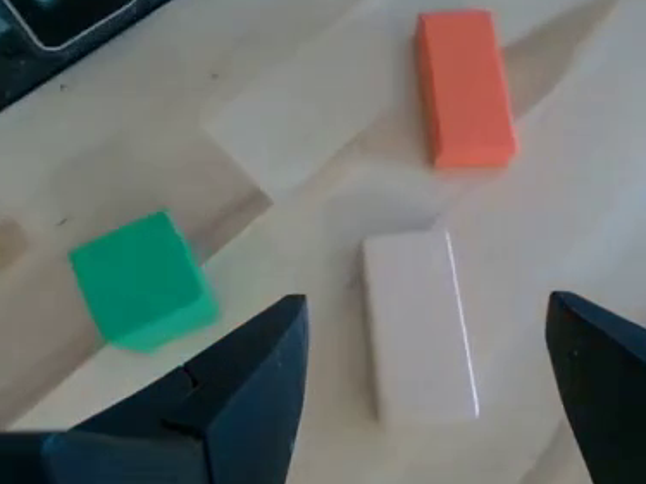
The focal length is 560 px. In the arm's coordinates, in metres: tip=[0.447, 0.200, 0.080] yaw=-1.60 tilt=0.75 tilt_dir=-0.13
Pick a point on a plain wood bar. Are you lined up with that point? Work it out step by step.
Plain wood bar: pixel (421, 322)
Where the gripper would land if it went straight down: (392, 366)
Error right in the image ≈ 0.010 m
Error up in the image ≈ 0.014 m
Image right, in the arm's axes = (cos(yaw), sin(yaw)) = (cos(-1.60), sin(-1.60)) = (-0.029, -1.000)
Image up, in the arm's axes = (-sin(yaw), cos(yaw)) = (1.000, -0.029)
Move = error right * image right + error up * image up = 0.010 * (-0.029, -1.000) + 0.014 * (1.000, -0.029) = (0.014, -0.010) m
New position = tip + move = (0.447, 0.200) + (0.014, -0.010) = (0.461, 0.190) m
Distance to move = sqrt(0.014^2 + (-0.010)^2) = 0.017 m
Lined up (within 0.02 m)? 0.017 < 0.02, so yes
